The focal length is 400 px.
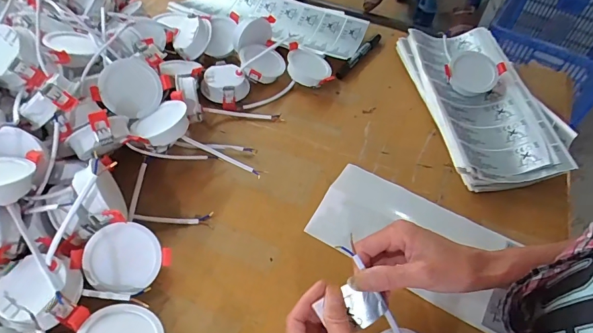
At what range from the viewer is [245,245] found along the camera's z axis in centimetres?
45.2

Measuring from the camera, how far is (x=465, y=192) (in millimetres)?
520

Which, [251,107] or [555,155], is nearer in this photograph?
[555,155]

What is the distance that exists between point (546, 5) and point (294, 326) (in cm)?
210.9

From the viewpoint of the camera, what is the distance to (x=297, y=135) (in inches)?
22.16

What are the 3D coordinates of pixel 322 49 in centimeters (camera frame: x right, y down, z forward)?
(4.4, -19.8, 66.9)

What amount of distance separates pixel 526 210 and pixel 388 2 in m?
1.745

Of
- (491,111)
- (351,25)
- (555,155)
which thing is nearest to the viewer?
(555,155)

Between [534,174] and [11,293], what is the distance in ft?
1.924

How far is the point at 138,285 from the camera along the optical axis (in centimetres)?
40.0

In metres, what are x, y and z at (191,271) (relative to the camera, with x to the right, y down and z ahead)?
(-0.114, 0.115, 0.432)

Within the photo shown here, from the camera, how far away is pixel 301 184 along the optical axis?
0.507 m

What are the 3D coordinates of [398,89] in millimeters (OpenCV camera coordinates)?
(165, -125, 641)

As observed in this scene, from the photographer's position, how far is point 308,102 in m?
0.612

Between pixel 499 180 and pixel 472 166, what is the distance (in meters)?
0.044

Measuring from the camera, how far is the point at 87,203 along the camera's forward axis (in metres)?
0.390

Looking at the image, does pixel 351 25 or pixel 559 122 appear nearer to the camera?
pixel 559 122

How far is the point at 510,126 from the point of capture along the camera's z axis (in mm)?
553

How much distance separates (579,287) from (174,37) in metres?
0.614

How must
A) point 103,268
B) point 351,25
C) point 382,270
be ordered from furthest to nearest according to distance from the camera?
point 351,25 → point 103,268 → point 382,270

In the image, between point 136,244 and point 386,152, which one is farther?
point 386,152

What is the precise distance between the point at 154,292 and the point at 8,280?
0.423ft

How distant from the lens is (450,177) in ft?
1.757
